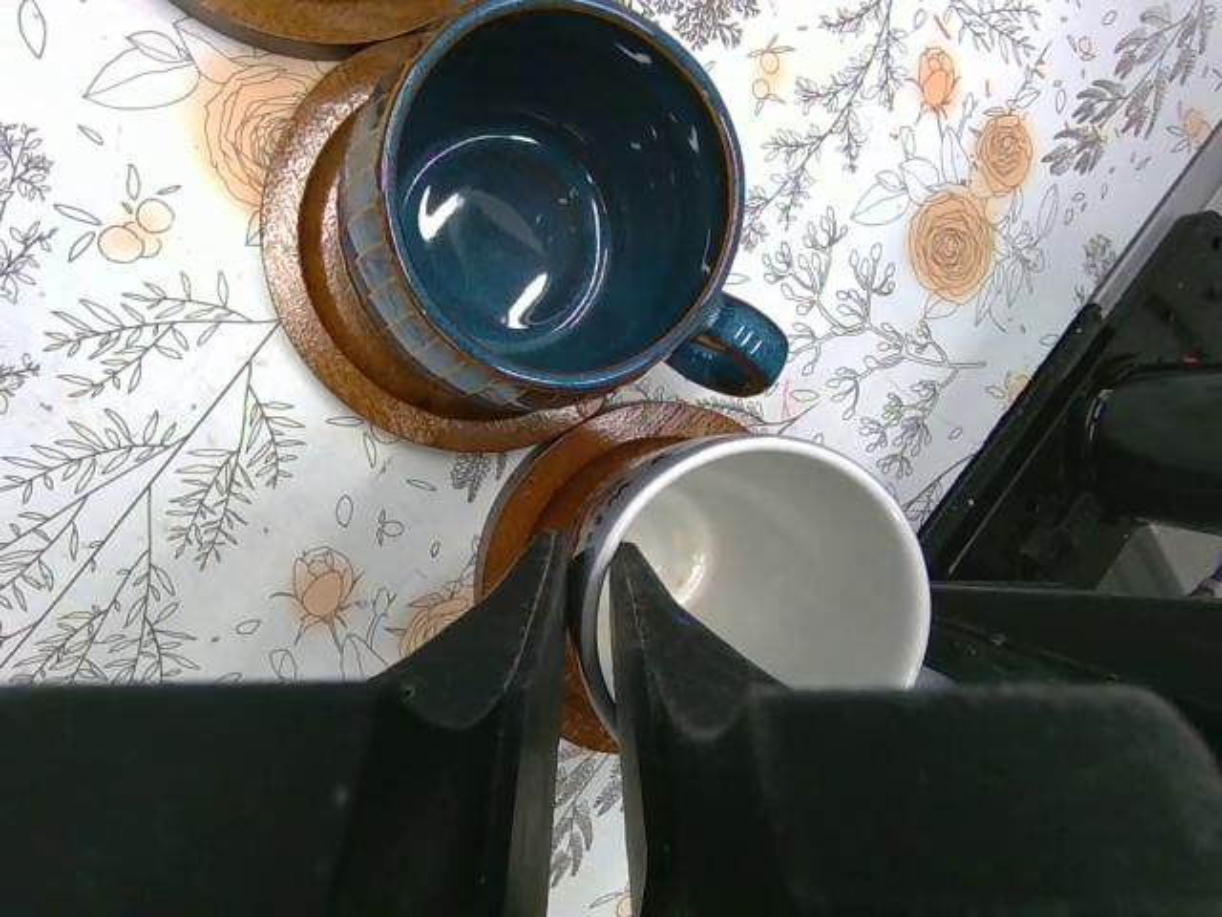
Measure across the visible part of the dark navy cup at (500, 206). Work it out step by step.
Physical span ≈ 8.2 cm
Edges: (341, 218), (741, 188)
Span in the image = √((741 − 341)² + (218 − 188)²) = 401 px
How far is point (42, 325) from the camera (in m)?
0.18
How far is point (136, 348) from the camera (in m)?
0.18
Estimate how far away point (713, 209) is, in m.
0.16
